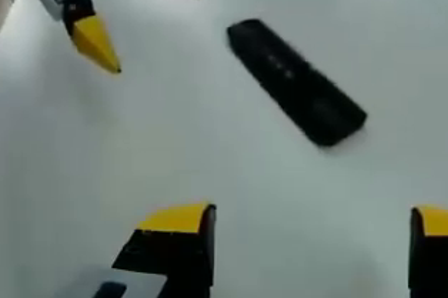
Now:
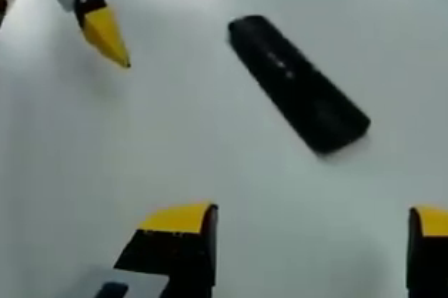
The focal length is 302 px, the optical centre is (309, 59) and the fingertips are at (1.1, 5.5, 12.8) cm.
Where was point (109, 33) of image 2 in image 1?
[99, 40]
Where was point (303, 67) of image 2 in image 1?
[301, 67]
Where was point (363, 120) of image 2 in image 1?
[360, 114]
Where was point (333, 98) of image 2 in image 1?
[331, 95]
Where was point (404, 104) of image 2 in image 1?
[397, 100]
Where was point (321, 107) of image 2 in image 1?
[320, 104]
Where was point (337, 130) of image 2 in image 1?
[336, 124]
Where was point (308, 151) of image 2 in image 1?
[309, 145]
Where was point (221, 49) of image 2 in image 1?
[220, 52]
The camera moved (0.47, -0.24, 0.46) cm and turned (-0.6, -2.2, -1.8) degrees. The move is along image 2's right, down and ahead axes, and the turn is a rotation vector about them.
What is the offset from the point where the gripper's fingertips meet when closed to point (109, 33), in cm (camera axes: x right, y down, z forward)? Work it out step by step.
In image 1: (99, 40)
Lens distortion: too large to triangulate
Depth by eye ≈ 18.5 cm
Right of the camera ≈ -14.6 cm
Down from the camera ≈ -1.9 cm
From the fingertips = (right, down, depth) - fingertips = (-14.6, -1.9, 18.5) - (1.1, 5.5, 12.8) = (-15.7, -7.4, 5.7) cm
Would the fingertips close on that exact spot? no
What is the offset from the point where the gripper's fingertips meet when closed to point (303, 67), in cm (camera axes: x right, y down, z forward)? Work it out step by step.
In image 1: (301, 67)
Lens distortion: small
Corrected for the turn = (301, 67) rotated by (0.6, 2.2, 1.8) degrees = (312, 64)
Parallax in x = 312 - 303 = 9 px, too small to triangulate
Depth by eye ≈ 22.4 cm
Right of the camera = (x - centre x) × depth / focal length = (303 - 309) × 22.4 / 302 = -0.4 cm
Down from the camera = (y - centre y) × depth / focal length = (67 - 59) × 22.4 / 302 = 0.6 cm
From the fingertips = (right, down, depth) - fingertips = (-0.4, 0.6, 22.4) - (1.1, 5.5, 12.8) = (-1.5, -4.9, 9.6) cm
Would the fingertips close on that exact spot? no
